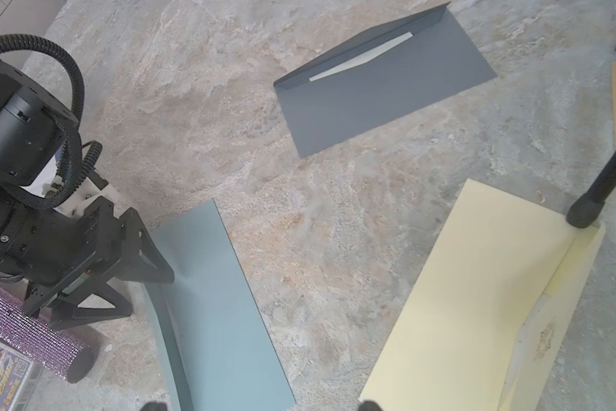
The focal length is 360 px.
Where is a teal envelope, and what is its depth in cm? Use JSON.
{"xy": [216, 315], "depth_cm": 36.9}
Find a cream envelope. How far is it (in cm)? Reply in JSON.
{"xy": [476, 315], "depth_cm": 30.6}
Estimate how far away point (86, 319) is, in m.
0.330
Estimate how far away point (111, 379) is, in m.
0.375
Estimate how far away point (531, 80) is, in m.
0.371
